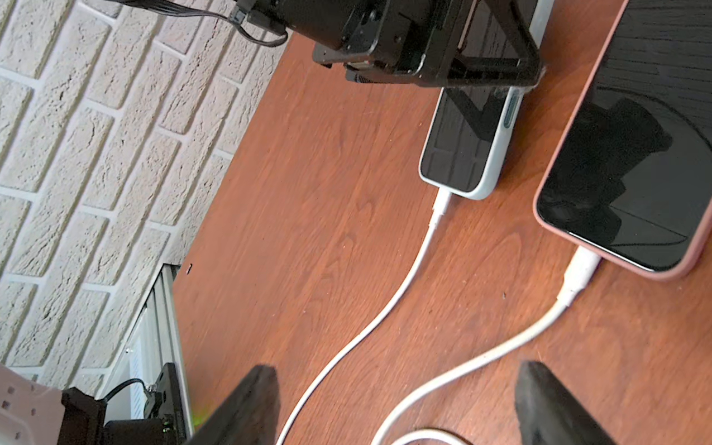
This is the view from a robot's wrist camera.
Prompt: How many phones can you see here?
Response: There are two phones.

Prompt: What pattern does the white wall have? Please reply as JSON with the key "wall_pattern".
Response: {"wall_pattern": "brick"}

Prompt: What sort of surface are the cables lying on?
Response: They are lying on a reddish-brown surface with a wood grain.

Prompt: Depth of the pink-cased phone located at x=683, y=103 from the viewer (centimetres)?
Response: 14.9

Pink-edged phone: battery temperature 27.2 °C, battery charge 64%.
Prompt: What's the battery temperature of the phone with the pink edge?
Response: 27.2 °C

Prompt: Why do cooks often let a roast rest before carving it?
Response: Resting helps the meat hold on to its juices when it is cut.

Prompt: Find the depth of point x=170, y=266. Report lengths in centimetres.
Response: 71.5

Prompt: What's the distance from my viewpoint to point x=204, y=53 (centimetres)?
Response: 59.0

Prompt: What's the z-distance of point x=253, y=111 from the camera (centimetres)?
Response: 65.7

